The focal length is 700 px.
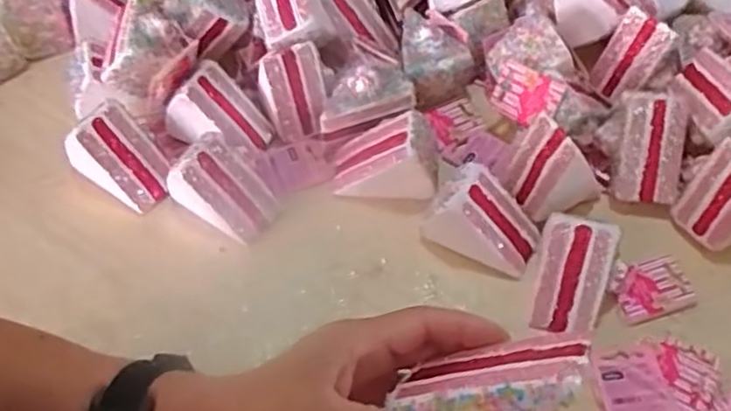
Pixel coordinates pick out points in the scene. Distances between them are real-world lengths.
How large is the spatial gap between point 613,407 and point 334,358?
28.3cm

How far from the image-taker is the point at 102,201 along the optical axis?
2.055 ft

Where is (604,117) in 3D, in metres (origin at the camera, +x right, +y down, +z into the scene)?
(0.212, -0.078, 0.621)

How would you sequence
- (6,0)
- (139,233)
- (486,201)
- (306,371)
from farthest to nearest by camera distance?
(6,0) → (139,233) → (486,201) → (306,371)

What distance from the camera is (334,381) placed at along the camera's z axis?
0.312 metres

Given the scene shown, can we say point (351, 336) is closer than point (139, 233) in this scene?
Yes

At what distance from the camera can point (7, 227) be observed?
62.4 cm

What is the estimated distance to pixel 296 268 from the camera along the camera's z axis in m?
0.585

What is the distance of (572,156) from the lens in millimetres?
540

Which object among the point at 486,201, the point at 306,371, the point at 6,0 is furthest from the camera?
the point at 6,0

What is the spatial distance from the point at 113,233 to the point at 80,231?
0.029 m

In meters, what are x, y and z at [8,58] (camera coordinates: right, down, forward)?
(-0.359, -0.148, 0.705)

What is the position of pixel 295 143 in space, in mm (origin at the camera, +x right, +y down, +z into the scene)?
(-66, -58, 654)

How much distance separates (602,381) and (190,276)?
0.339 metres

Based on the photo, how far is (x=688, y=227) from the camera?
1.936 feet

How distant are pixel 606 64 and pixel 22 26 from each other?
1.882 ft

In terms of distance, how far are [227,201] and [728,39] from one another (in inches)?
18.81

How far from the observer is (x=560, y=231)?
537mm

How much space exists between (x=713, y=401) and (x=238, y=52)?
51.0cm

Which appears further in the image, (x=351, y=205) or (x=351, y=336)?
(x=351, y=205)

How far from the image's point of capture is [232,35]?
0.652 metres

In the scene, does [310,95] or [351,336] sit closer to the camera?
[351,336]

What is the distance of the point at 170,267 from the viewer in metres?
0.596
